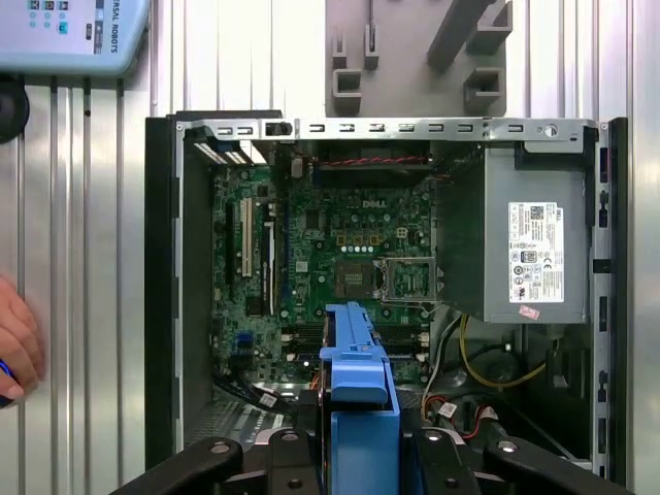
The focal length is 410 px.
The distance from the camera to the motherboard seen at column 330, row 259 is 457 millimeters.
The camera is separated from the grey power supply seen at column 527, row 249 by 315 millimeters.
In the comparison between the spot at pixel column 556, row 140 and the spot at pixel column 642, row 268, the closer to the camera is the spot at pixel column 556, row 140.
